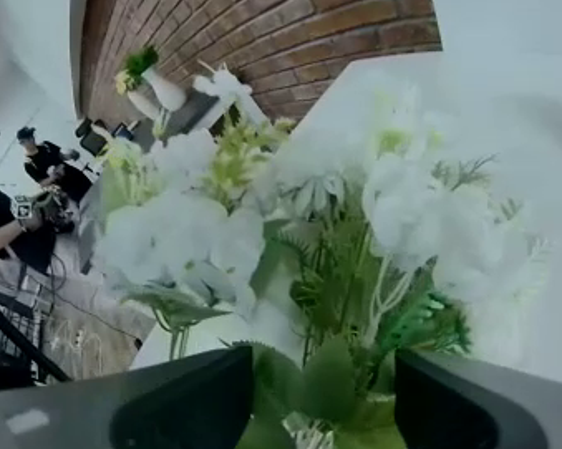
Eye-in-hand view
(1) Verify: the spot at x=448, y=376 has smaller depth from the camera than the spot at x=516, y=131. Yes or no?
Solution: Yes.
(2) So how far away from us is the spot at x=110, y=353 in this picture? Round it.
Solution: The depth is 68 in.
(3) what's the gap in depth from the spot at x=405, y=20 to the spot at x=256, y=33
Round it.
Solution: Around 10 in deeper.
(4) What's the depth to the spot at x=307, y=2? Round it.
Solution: It's 18 in away.
